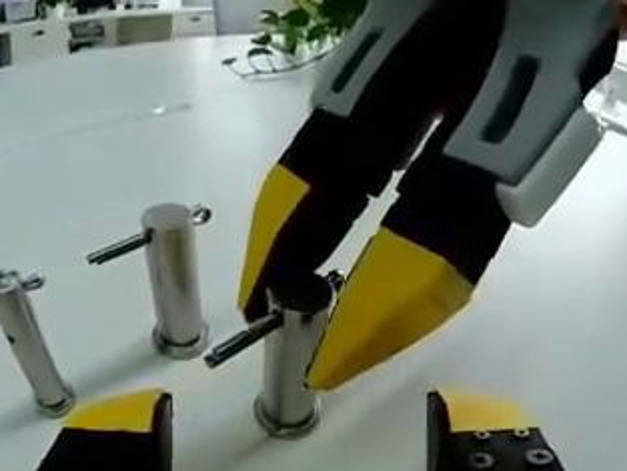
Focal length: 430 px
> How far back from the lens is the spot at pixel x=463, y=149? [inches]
about 3.8 in
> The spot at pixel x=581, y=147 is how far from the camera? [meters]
about 0.085 m
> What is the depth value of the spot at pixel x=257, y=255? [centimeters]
about 12.8 cm
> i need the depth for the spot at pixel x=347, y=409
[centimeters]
about 16.3 cm
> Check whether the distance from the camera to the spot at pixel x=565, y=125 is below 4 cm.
no
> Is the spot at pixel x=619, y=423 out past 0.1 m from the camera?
yes
